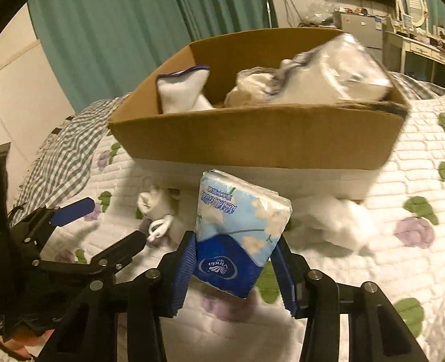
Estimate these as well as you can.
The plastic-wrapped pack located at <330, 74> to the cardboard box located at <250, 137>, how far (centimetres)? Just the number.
6.5

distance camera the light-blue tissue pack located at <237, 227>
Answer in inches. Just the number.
4.0

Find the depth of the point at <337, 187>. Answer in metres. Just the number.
0.121

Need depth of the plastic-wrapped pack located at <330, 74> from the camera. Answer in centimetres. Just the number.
9.3

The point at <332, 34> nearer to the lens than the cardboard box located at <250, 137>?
nope

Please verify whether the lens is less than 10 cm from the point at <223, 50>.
nope

